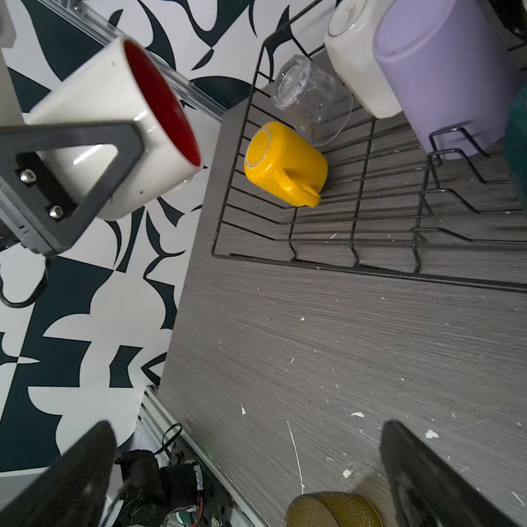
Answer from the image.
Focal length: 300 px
**Which way is the black dish rack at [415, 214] from the fingertips, left or right, and how far? (Unit: cm) Positive means right.**
17.2

**In the photo, does the yellow mug at [283, 163] appear to the left of the hand? Answer yes or no.**
no

**teleop check: sideways distance from claw to the white mug at [117, 88]? (Unit: cm) Use signs: + is right.**
-7.5

**After a 18 cm push forward along its pointing axis, is the end effector still shy of the yellow mug at [283, 163]? Answer yes or no.**
yes

**What's the along-axis gap between the gripper tips and the black dish rack? (Unit: cm)**
24.4

**Looking at the wrist camera feed, what's the up/down separation between the white mug at [117, 88] and the gripper's pointing line? (Unit: cm) Count up as positive.**
9.6

